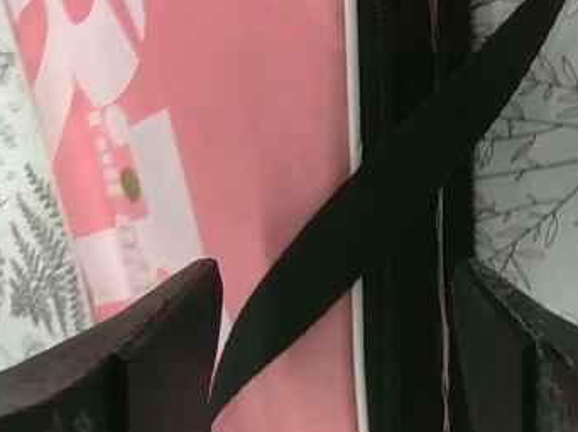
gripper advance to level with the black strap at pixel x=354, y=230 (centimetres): 1.3
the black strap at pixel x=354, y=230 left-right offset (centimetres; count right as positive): 0.5
